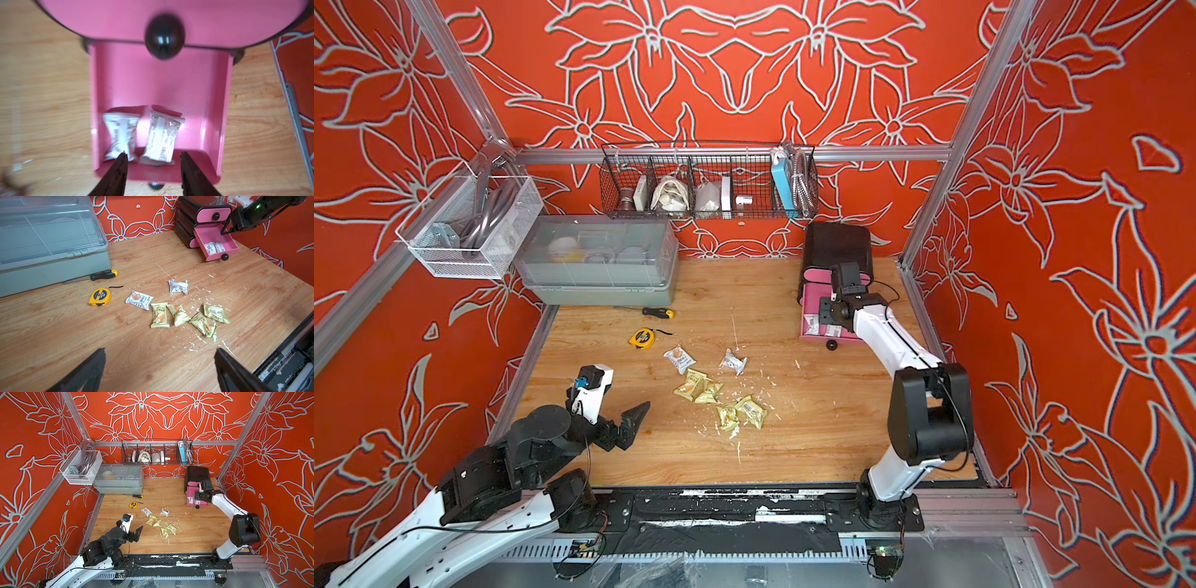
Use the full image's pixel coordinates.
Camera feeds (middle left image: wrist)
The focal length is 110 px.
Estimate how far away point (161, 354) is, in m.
0.285
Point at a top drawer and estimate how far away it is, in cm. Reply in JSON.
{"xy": [204, 214], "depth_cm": 48.4}
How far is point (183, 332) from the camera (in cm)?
32.2
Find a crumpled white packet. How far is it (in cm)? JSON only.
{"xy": [178, 287], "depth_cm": 40.8}
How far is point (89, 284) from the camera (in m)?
0.407
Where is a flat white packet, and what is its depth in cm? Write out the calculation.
Pixel: (140, 300)
Endpoints: (129, 296), (149, 303)
Size in pixels = √((149 - 129)² + (303 - 296)²) = 21 px
Physical size ≈ 7.3 cm
Depth = focal length × physical size / size in pixels = 110 × 7.3 / 21 = 38.2 cm
